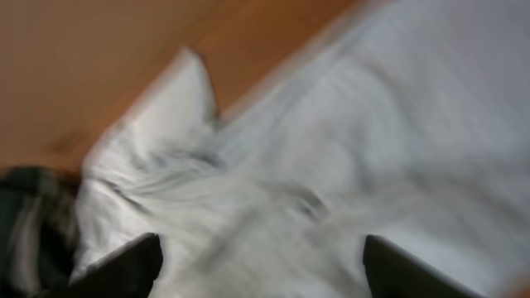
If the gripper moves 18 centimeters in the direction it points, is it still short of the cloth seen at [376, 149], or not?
No
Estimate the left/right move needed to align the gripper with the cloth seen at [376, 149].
3.4 inches right
